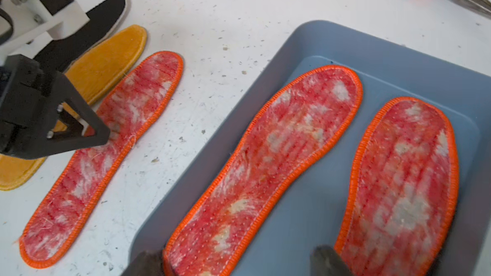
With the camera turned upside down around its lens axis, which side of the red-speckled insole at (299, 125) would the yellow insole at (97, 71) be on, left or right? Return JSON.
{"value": "right"}
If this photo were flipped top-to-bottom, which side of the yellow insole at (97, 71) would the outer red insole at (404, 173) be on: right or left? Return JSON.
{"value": "right"}
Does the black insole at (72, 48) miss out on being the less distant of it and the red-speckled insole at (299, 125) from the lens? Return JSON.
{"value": "yes"}
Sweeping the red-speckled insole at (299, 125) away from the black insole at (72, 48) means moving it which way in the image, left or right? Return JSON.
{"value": "right"}
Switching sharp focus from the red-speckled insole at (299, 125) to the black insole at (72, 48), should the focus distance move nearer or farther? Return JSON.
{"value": "farther"}
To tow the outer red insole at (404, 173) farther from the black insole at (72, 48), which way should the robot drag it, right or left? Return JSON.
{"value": "right"}
